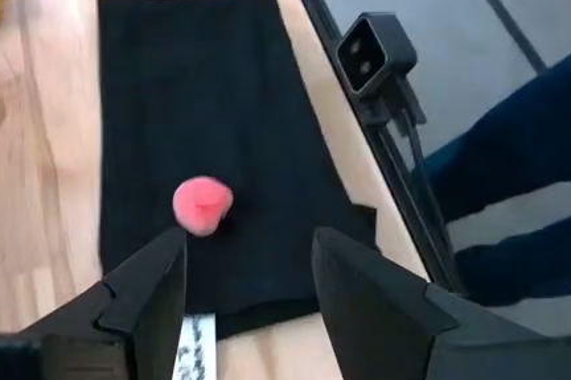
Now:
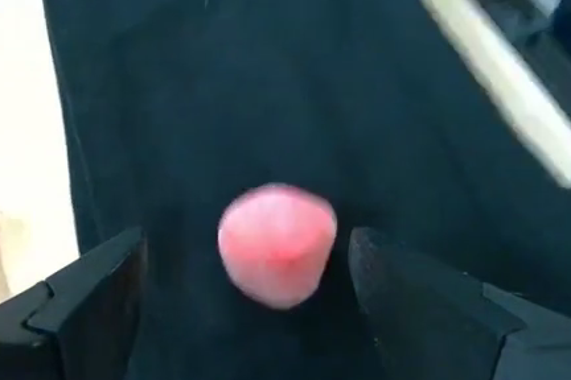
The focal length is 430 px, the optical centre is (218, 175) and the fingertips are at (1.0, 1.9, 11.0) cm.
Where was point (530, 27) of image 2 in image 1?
[375, 119]
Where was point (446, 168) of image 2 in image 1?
[297, 184]
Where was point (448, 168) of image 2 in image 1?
[298, 184]
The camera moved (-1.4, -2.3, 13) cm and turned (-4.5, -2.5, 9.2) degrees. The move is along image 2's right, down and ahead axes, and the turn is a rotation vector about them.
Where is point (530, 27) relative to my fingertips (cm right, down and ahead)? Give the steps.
Same point in image 1: (375, 119)
Lens distortion: small
Corrected for the turn = (375, 119) rotated by (4.5, 2.5, -9.2) degrees = (385, 56)
Shift in x = 385 - 530 = -145 px
Pixels from centre = 385 - 218 = 167 px
Depth = (focal length × move right - pixels from centre × move ahead) / shift = (430 × (-1.4) - 167 × 13) / (-145) = (-602 - 2171) / (-145) = -2773 / (-145) = 19.1 cm
Right of the camera ≈ 14.1 cm
Down from the camera ≈ -6.7 cm
Offset = (right, down, depth) - fingertips = (14.1, -6.7, 19.1) - (1.0, 1.9, 11.0) = (13.1, -8.6, 8.1) cm
Is that point where the fingertips would close? no
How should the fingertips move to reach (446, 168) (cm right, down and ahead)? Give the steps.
Same point in image 1: (297, 184)
Lens distortion: small
Corrected for the turn = (297, 184) rotated by (4.5, 2.5, -9.2) degrees = (314, 136)
Shift in x = 314 - 446 = -132 px
Pixels from centre = 314 - 218 = 96 px
Depth = (focal length × move right - pixels from centre × move ahead) / shift = (430 × (-1.4) - 96 × 13) / (-132) = (-602 - 1248) / (-132) = -1850 / (-132) = 14.0 cm
Right of the camera = (x - centre x) × depth / focal length = (446 - 218) × 14.0 / 430 = 7.4 cm
Down from the camera = (y - centre y) × depth / focal length = (168 - 175) × 14.0 / 430 = -0.2 cm
Offset = (right, down, depth) - fingertips = (7.4, -0.2, 14.0) - (1.0, 1.9, 11.0) = (6.4, -2.1, 3.0) cm
Is that point where the fingertips would close? no
